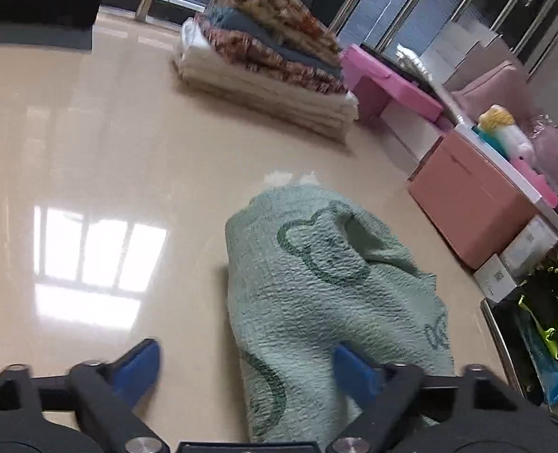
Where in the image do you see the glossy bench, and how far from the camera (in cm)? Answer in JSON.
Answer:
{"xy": [2, 174], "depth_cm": 18.0}

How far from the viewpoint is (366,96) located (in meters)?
0.689

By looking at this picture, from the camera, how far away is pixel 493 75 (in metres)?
0.570

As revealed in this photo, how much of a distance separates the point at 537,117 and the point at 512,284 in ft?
1.483

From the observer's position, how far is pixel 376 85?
26.53 inches

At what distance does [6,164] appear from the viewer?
18.7cm

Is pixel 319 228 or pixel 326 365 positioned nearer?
pixel 326 365

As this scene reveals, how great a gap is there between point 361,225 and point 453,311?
21.1 cm

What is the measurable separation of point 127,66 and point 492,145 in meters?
0.540

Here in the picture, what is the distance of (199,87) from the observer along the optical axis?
16.80 inches

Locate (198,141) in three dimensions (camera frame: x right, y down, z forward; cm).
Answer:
(-7.6, -8.3, 32.9)

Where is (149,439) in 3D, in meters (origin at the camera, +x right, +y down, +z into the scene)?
(-0.025, 0.041, 0.056)

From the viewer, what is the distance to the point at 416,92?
0.593 meters

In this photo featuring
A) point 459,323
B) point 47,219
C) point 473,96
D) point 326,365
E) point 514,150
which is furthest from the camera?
point 473,96

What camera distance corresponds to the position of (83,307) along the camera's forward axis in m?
0.153

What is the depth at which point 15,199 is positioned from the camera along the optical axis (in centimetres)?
17.3

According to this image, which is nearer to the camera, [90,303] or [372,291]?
[90,303]

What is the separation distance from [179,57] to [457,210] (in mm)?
442
